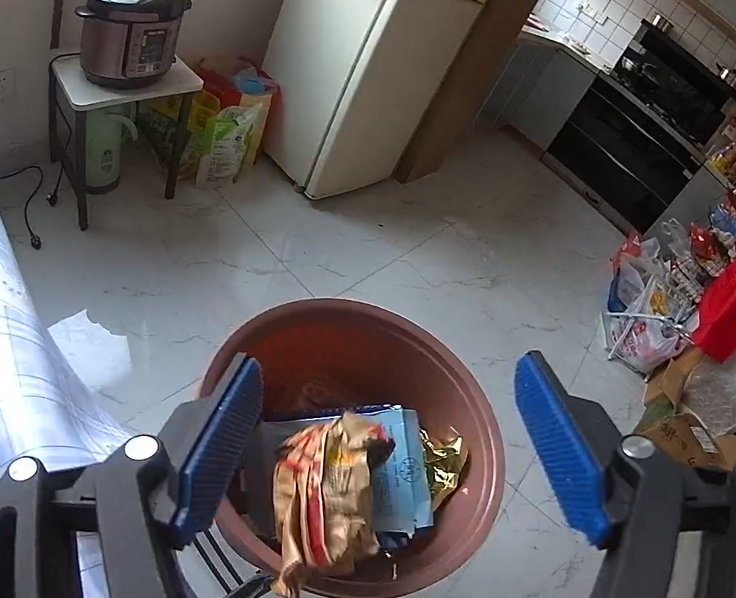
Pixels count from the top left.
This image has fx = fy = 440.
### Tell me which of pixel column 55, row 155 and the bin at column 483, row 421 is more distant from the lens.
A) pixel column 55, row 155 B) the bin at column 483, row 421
A

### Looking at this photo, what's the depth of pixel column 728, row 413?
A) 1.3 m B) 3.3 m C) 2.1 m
A

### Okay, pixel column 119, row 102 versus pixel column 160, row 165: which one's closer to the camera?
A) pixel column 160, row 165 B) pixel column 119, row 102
B

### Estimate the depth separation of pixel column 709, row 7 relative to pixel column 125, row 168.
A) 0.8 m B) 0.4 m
B

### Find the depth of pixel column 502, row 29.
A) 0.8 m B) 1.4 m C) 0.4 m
B

